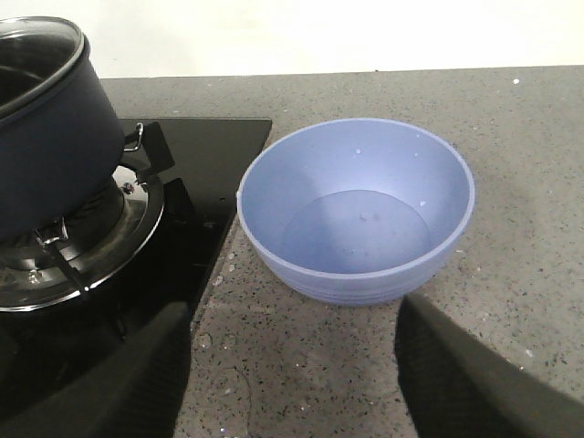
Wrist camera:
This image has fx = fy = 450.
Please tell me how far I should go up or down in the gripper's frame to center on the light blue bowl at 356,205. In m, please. Move the gripper 0.047 metres down.
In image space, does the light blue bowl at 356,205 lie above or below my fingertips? In the picture, the light blue bowl at 356,205 is above the fingertips.
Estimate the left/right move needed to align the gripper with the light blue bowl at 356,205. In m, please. 0.049 metres to the right or so.
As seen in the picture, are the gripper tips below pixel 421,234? Yes.
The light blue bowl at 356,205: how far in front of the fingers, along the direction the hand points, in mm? 223 millimetres.
